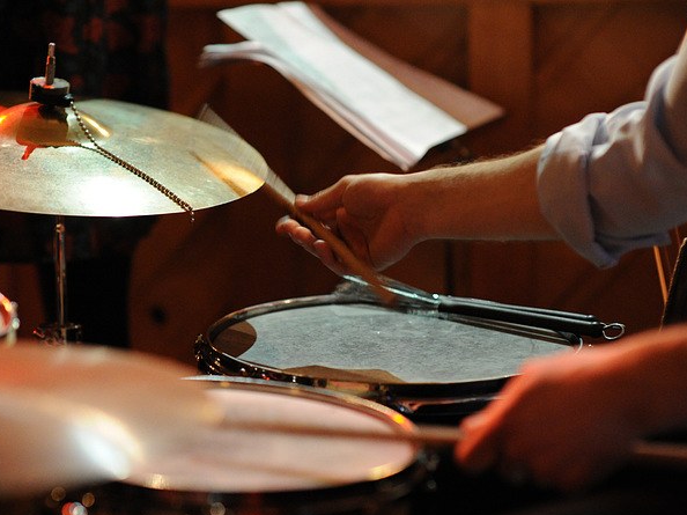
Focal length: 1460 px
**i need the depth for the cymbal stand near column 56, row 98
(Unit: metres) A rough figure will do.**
Roughly 1.4 meters.

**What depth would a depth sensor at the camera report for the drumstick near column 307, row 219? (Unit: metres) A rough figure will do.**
Its depth is about 1.4 meters.

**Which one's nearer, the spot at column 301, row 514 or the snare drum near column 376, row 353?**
It looks like the spot at column 301, row 514 is nearer.

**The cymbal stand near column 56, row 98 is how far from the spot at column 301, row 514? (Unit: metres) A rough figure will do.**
About 0.5 meters, straight-line.

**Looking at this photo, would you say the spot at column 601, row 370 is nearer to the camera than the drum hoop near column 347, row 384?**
Yes.

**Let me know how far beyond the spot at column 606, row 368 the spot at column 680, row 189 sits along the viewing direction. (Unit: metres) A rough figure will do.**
Around 0.2 meters deeper.

